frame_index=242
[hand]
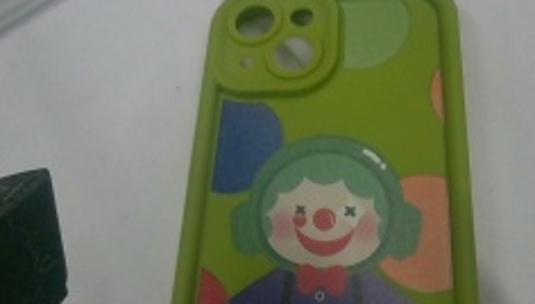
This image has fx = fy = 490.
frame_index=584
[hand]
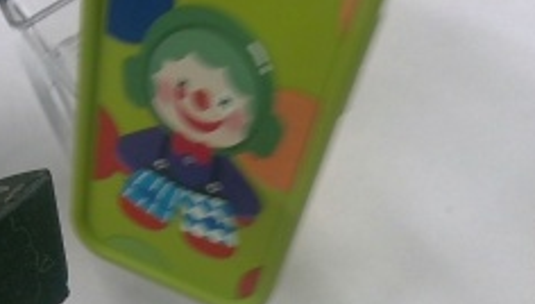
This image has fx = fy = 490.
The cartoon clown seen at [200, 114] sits 13.6 cm from the camera.
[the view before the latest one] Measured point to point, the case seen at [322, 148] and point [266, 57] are 3.5 cm apart.
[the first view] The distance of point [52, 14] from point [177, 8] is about 5.0 cm.
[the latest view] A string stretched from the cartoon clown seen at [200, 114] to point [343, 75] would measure 4.1 cm.
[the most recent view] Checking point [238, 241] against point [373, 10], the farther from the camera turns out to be point [238, 241].
